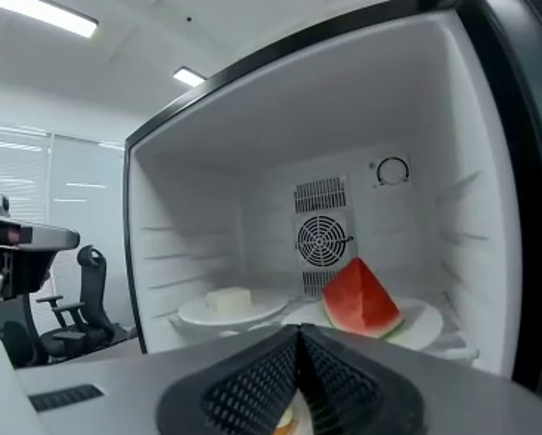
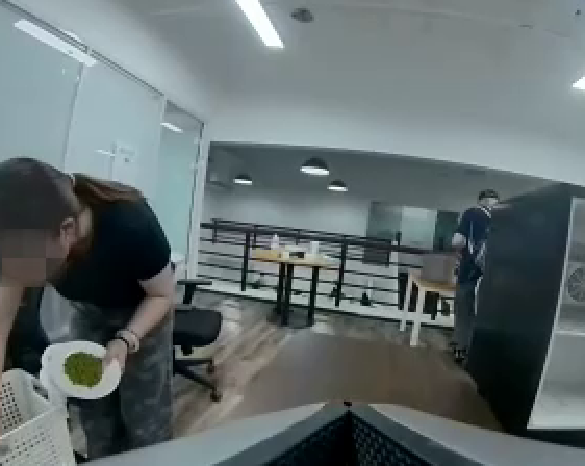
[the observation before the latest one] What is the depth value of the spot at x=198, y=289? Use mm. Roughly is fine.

Estimated at 349 mm.

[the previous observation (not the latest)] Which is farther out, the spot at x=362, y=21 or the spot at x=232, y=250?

The spot at x=232, y=250 sits farther back.

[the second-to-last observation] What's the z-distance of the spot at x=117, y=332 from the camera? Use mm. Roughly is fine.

Maybe 1912 mm.

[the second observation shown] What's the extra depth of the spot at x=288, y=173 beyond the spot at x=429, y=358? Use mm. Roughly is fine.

5274 mm farther.

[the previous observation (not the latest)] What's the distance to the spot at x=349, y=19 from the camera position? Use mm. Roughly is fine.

Approximately 135 mm.

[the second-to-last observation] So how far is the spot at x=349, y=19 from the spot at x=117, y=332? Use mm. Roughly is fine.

My estimate is 2725 mm.

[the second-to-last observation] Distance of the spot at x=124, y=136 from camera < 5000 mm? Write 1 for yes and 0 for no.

1

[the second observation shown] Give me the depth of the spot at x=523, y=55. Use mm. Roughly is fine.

Roughly 2988 mm.

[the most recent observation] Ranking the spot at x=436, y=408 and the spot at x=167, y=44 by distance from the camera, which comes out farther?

It's the spot at x=167, y=44.

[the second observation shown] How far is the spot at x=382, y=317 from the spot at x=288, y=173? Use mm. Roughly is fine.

Around 3424 mm, point to point.

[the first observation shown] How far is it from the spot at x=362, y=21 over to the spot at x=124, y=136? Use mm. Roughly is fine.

3510 mm

